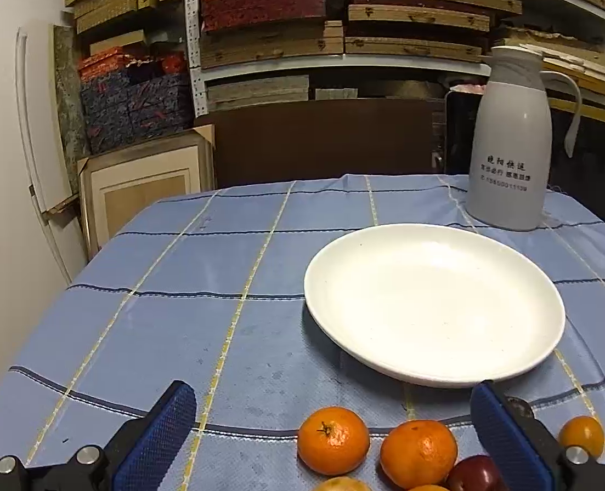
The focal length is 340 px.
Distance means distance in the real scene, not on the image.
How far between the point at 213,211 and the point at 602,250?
0.673 meters

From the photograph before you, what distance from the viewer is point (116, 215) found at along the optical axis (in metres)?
1.260

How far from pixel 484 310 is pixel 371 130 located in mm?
1020

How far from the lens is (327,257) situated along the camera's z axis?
356 mm

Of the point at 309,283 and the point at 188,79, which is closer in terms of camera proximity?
the point at 309,283

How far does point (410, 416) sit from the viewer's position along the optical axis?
21.0 cm

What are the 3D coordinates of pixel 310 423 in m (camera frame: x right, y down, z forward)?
(0.003, 0.105, 0.181)

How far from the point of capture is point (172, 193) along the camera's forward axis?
4.038 ft

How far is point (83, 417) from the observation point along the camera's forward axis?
22.0 centimetres

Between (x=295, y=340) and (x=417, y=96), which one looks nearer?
(x=295, y=340)

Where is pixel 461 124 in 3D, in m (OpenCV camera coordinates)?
(0.577, -0.473, 1.108)

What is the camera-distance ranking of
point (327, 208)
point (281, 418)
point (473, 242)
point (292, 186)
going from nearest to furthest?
point (281, 418), point (473, 242), point (327, 208), point (292, 186)

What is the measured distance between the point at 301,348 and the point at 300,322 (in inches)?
1.38

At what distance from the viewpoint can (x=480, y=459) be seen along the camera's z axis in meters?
0.141

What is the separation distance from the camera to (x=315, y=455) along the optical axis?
0.166m

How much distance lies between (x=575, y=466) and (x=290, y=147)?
125.4 cm

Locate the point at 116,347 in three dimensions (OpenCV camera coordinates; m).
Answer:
(-0.197, 0.098, 0.301)

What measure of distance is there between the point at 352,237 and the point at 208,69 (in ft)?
3.552

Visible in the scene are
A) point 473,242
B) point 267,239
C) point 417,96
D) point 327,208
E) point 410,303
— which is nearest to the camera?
point 410,303

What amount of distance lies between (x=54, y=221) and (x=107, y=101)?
1.844ft

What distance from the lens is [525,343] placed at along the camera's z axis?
0.241 metres

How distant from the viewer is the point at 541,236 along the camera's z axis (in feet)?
1.445

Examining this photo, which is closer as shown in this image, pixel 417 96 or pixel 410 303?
pixel 410 303
